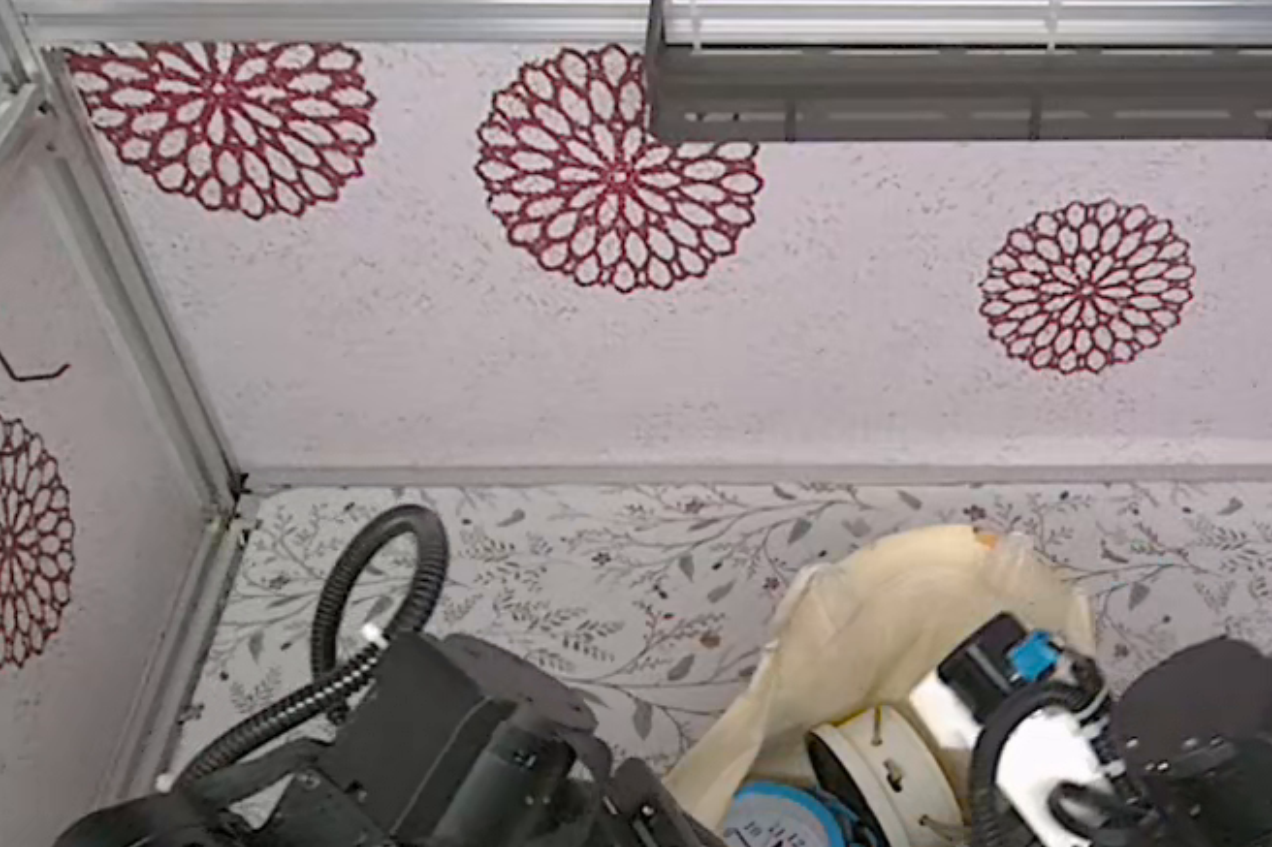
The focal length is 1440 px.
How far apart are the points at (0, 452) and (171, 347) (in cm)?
21.1
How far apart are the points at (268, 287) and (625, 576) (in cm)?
35.4
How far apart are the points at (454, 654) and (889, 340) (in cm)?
79.6
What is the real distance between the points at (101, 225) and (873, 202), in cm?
56.1
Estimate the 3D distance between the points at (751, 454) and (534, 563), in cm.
21.7
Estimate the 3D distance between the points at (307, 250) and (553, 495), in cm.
27.1
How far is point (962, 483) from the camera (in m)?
1.237
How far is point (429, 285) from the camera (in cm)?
112.9
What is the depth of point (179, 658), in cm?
116.8
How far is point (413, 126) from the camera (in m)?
1.026
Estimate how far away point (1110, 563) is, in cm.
117.4
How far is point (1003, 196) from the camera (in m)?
1.078
